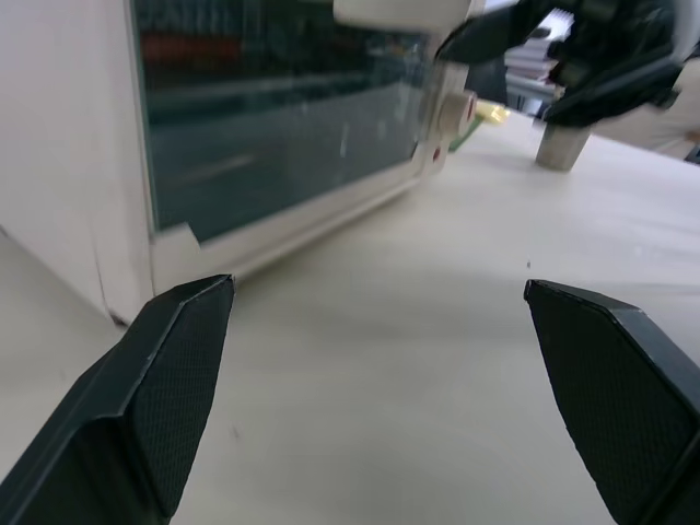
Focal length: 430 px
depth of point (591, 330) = 3 inches
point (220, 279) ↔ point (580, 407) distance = 3 inches
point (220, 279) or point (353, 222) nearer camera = Point (220, 279)
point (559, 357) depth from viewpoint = 3 inches
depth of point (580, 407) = 3 inches
